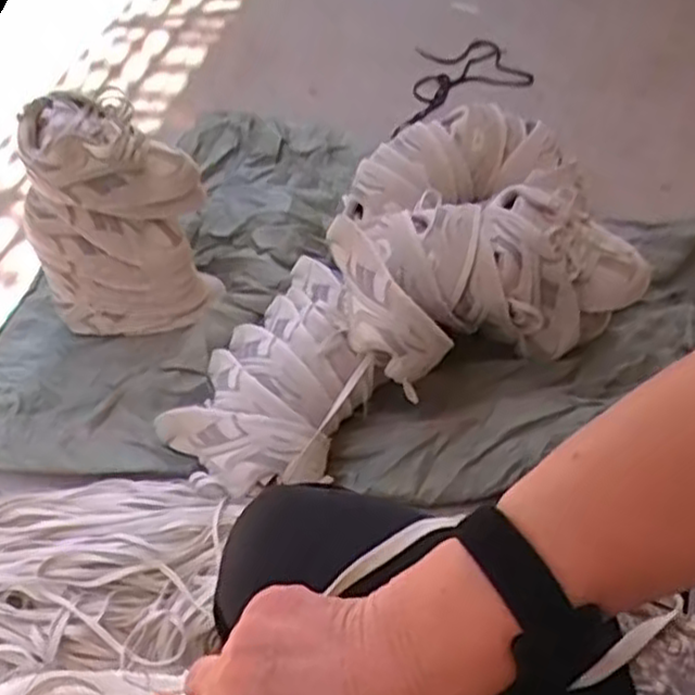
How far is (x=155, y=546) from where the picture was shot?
2.669 feet

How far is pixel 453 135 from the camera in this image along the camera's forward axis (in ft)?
3.871

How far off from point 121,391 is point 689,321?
2.593 feet

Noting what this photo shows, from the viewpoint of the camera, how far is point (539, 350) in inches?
40.67

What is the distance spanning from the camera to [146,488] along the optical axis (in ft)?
2.910

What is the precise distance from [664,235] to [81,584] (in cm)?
95.1

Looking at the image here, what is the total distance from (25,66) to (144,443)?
118.8 cm

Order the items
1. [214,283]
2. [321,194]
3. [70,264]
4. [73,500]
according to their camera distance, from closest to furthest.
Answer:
[73,500]
[70,264]
[214,283]
[321,194]

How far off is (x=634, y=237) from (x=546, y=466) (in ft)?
3.227

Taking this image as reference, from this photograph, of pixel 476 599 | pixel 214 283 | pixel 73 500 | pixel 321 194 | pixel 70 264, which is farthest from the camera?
pixel 321 194

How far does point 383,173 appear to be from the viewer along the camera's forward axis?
111.0 centimetres

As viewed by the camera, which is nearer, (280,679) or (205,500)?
(280,679)

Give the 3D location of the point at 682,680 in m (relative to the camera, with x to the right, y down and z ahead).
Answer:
(0.151, 0.150, 0.351)

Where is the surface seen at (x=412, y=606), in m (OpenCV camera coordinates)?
(0.025, 0.099, 0.298)

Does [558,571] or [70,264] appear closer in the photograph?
[558,571]

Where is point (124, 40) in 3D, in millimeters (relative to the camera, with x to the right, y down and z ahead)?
(-537, -738, 1859)

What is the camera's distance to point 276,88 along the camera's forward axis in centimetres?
168.3

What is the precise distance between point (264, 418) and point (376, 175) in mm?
425

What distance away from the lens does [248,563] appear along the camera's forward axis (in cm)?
43.4

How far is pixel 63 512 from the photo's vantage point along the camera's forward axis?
837mm

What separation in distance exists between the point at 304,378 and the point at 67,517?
0.302m

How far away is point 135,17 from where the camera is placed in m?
2.052

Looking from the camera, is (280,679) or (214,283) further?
(214,283)
